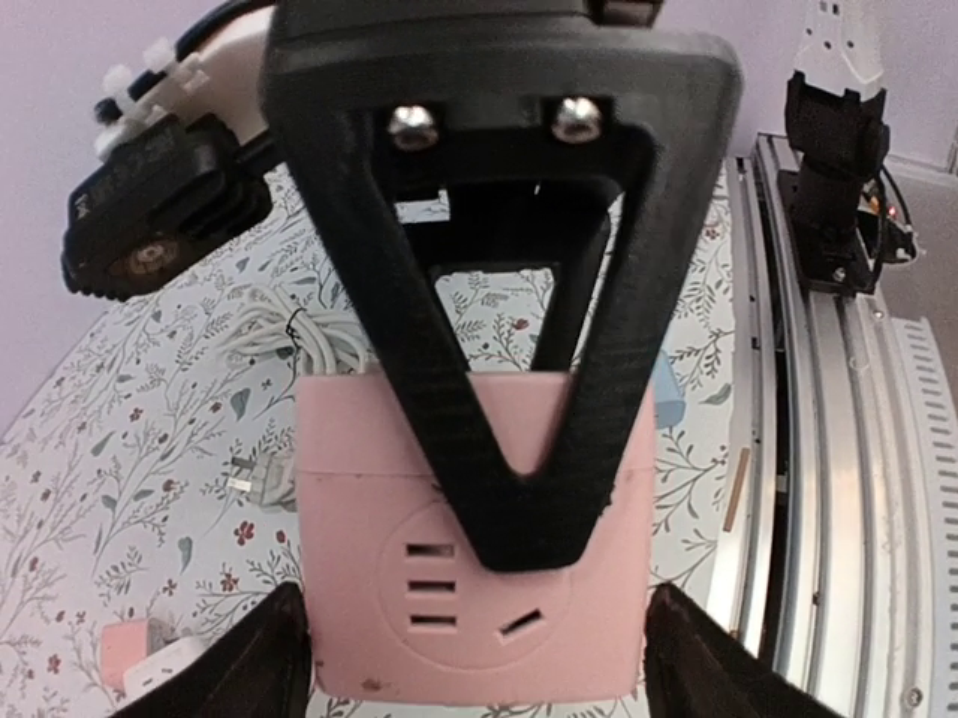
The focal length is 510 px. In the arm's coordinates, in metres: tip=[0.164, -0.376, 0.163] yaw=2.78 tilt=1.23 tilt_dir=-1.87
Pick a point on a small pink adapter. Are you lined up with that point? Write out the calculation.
Small pink adapter: at (413, 624)
Going straight down, the gripper lands at: (476, 616)
Offset right in the picture ~ -0.006 m
Offset up in the picture ~ -0.007 m
Picture right, in the arm's axes = (cos(yaw), sin(yaw)) = (cos(2.78), sin(2.78)) = (-0.935, 0.354)
Picture up, in the arm's axes = (-sin(yaw), cos(yaw)) = (-0.354, -0.935)
Move = offset right * picture right + offset up * picture up = -0.006 * (-0.935, 0.354) + (-0.007) * (-0.354, -0.935) = (0.008, 0.004) m
Goal = tip + move = (0.164, -0.376) + (0.008, 0.004) = (0.172, -0.372) m
Length of the move = sqrt(0.008**2 + 0.004**2) = 0.009 m
Lined up (within 0.02 m)? 0.009 < 0.02, so yes
